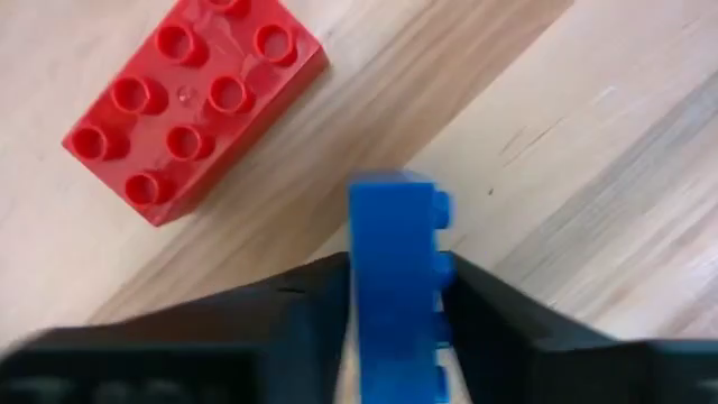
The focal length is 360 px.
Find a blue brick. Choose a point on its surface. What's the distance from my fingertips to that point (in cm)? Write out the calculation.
Where the fingertips would meet: pixel (396, 269), depth ≈ 11.0 cm
Blue brick: pixel (395, 282), depth ≈ 8.0 cm
Ahead = object depth - fingertip depth = 8.0 - 11.0 = -3.0 cm
Right of the fingertips ≈ -0.3 cm
Down from the fingertips ≈ -0.2 cm
Total distance = √(ahead² + right² + down²) = √((-3.0)² + (-0.3)² + (-0.2)²) = 3.0 cm
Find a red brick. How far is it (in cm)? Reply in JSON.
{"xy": [196, 107], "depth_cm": 8.3}
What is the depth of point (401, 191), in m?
0.077
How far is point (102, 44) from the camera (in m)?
0.101
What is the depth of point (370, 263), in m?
0.079
